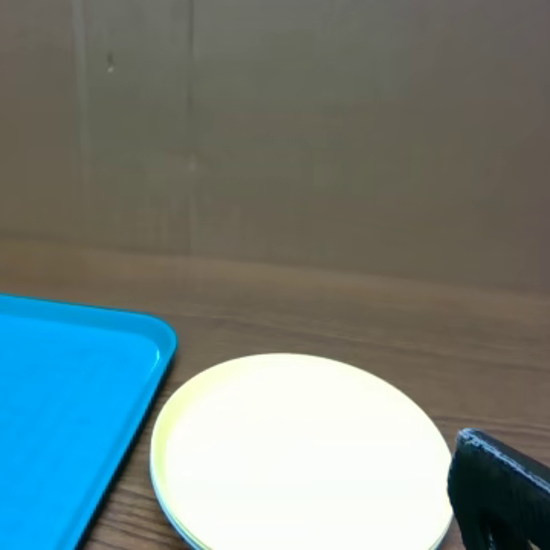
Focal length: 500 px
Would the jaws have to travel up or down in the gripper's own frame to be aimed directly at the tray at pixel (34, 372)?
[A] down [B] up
[A]
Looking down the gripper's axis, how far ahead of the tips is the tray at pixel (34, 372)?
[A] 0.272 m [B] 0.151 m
[A]
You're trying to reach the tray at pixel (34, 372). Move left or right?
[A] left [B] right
[A]
